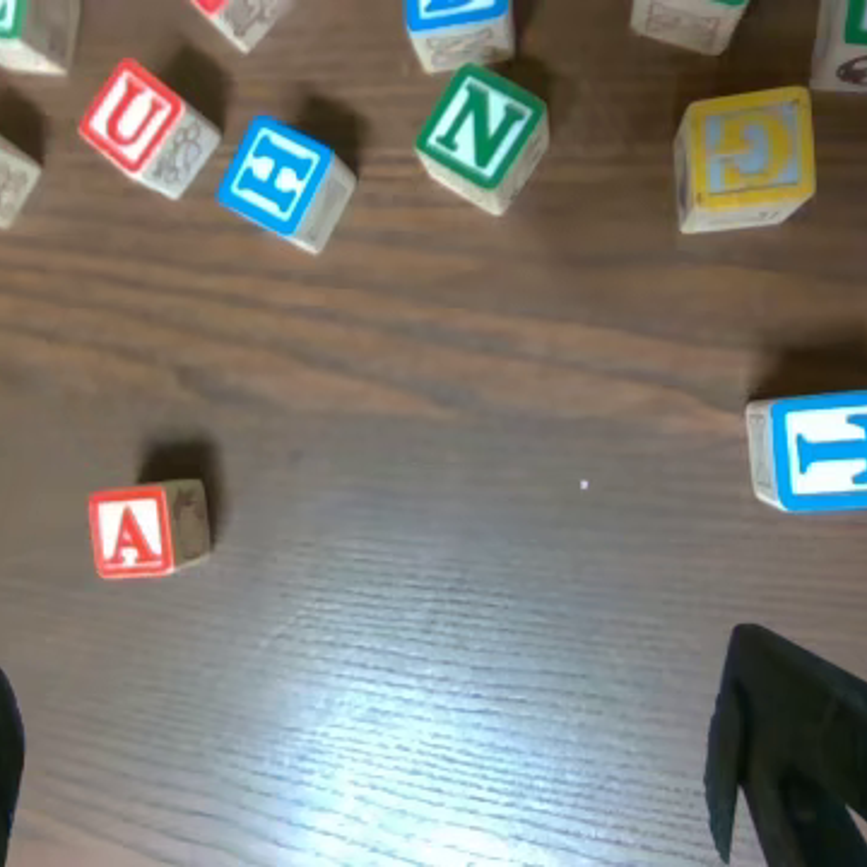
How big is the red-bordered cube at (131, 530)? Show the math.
Physical span ≈ 3.0 cm
Edge pixels: (126, 488), (137, 577)
Apparent span = sqrt((137 - 126)^2 + (577 - 488)^2) = 90 px
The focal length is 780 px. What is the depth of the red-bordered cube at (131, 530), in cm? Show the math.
Distance from the camera = focal length * physical span / apparent span = 780 * 3.0 / 90 = 26.0 cm
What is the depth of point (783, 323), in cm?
23.3
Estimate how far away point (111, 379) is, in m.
0.296
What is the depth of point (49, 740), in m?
0.307
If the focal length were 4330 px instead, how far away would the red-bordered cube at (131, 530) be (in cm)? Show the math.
Distance from the camera = focal length * physical span / apparent span = 4330 * 3.0 / 90 = 144.3 cm
